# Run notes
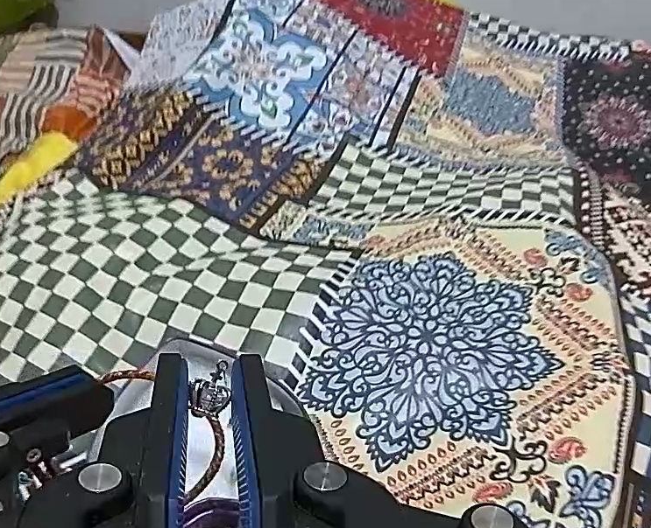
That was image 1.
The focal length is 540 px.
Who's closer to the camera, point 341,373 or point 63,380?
point 63,380
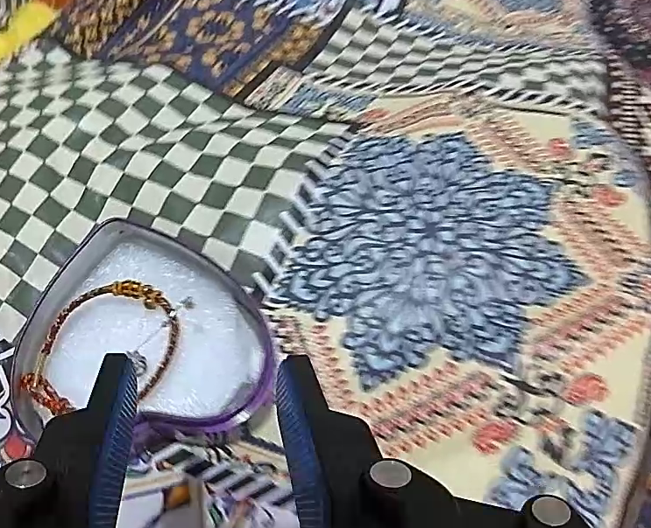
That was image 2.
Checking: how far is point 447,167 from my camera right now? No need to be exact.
about 0.26 m
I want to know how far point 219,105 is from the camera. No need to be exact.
about 0.31 m
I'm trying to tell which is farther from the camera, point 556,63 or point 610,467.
point 556,63
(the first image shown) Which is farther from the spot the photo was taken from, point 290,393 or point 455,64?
point 455,64
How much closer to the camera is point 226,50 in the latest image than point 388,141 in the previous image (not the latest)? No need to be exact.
0.15 m
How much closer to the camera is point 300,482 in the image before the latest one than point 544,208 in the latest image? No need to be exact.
0.16 m
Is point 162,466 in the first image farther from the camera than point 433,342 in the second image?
no
